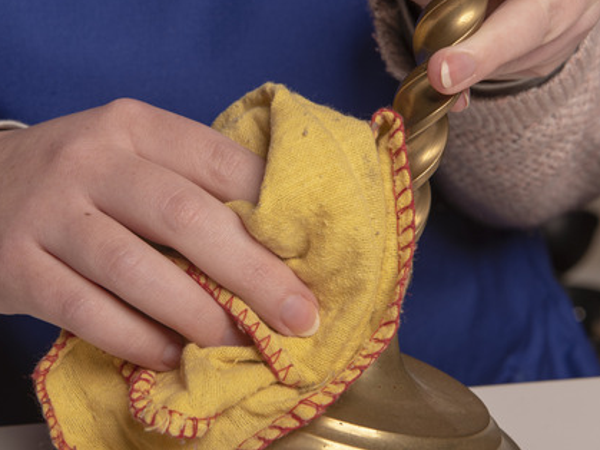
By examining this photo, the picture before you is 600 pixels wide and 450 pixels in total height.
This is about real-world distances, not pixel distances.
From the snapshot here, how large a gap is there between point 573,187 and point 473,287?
3.8 inches

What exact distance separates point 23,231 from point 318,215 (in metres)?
0.13

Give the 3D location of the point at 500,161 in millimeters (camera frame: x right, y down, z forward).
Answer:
(119, -38, 590)

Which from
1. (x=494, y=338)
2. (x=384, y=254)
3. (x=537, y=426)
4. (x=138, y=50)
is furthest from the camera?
(x=494, y=338)

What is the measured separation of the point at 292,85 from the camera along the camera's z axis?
0.62 meters

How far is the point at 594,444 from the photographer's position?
465 millimetres

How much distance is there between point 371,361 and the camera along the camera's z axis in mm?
357

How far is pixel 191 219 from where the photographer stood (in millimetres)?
373

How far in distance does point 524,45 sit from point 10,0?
31cm

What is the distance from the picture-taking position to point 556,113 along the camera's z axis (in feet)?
1.81

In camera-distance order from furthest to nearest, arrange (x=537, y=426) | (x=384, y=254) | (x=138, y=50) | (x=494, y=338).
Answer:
(x=494, y=338) → (x=138, y=50) → (x=537, y=426) → (x=384, y=254)

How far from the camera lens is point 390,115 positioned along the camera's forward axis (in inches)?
14.5

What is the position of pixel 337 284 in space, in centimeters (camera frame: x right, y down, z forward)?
(1, 2, 36)

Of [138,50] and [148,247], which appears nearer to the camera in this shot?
[148,247]

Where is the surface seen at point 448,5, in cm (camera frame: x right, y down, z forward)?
(6, -9, 39)

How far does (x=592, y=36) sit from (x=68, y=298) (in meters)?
0.32

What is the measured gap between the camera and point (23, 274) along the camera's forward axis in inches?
15.7

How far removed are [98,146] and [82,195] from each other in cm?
2

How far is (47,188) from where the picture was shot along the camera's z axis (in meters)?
0.40

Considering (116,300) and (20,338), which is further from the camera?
(20,338)

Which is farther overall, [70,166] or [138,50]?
[138,50]

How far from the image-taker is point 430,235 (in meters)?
0.67

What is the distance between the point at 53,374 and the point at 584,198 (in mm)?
437
